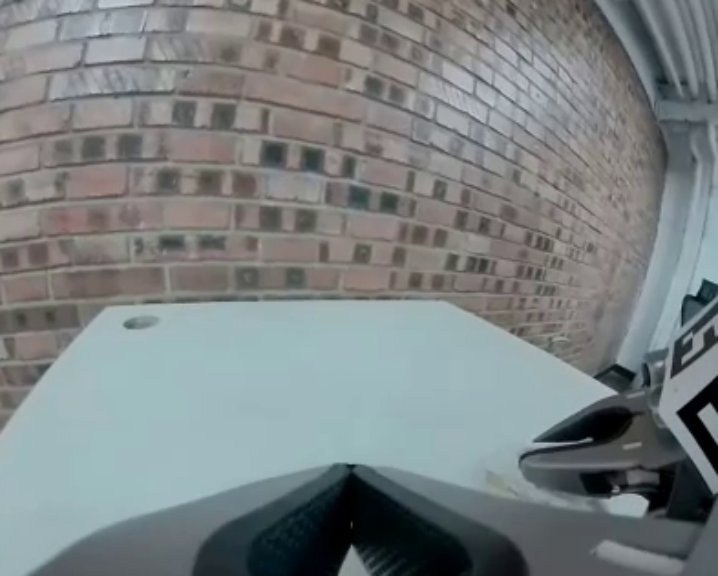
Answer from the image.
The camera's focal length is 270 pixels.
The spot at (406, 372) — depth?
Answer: The depth is 34.8 centimetres.
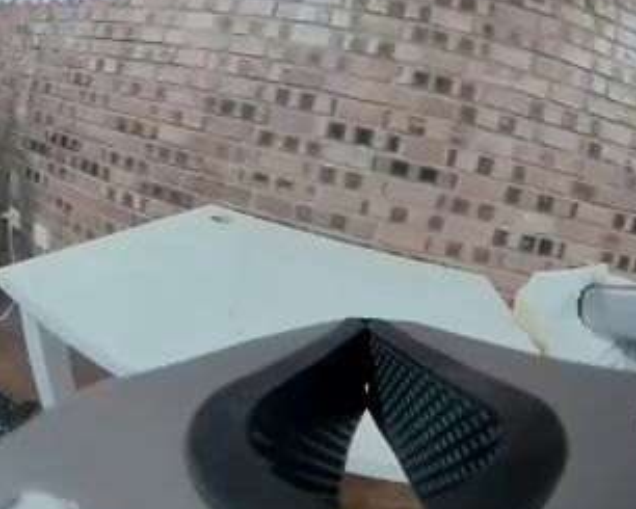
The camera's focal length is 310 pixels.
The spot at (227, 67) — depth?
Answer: The depth is 78.4 centimetres.
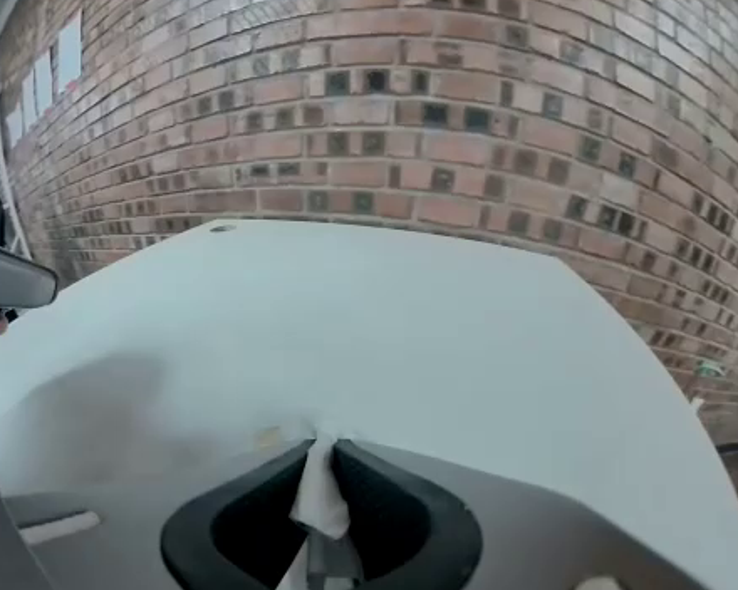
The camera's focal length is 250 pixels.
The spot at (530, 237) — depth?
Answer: The depth is 49.8 centimetres.
